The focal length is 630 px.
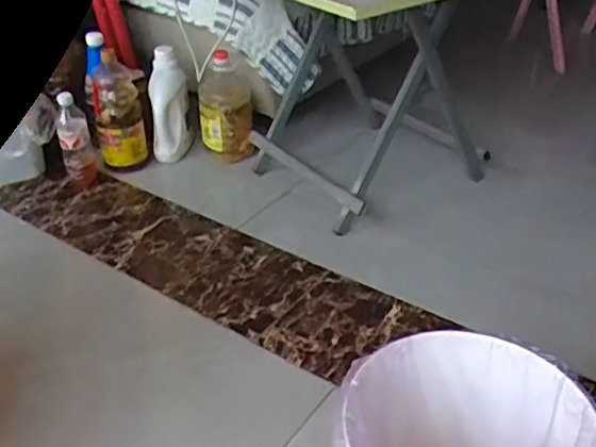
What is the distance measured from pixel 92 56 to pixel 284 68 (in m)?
0.44

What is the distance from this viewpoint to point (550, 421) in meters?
0.66

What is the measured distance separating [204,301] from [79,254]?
288 millimetres

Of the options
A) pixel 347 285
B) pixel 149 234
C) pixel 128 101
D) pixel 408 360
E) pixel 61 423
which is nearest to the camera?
pixel 408 360

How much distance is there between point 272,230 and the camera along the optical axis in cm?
135.8

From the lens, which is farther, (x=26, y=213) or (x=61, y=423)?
(x=26, y=213)

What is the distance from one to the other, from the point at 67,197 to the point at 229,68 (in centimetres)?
48.1

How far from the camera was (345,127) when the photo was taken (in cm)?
162.1

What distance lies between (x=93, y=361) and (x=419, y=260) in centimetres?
65.7

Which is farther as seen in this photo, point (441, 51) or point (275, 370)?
point (441, 51)

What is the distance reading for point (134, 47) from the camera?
168.3 centimetres

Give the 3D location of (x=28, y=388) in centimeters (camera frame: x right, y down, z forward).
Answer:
(-41.1, 25.2, 96.7)

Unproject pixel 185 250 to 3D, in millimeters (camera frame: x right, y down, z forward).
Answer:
(-224, 54, 1267)

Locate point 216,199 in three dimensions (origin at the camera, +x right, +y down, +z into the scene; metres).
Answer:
(-0.183, -0.054, 1.426)

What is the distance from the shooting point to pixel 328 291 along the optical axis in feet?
3.90

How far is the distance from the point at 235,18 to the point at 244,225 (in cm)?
47.0

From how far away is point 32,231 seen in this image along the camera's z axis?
1.32m

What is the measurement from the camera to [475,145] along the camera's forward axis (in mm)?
1510

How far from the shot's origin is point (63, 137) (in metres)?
1.40

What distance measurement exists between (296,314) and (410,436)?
1.479 ft

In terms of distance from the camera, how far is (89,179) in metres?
1.48

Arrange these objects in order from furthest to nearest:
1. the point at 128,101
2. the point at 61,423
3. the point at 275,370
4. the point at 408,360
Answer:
the point at 128,101 → the point at 275,370 → the point at 61,423 → the point at 408,360

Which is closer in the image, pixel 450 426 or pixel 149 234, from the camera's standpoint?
pixel 450 426
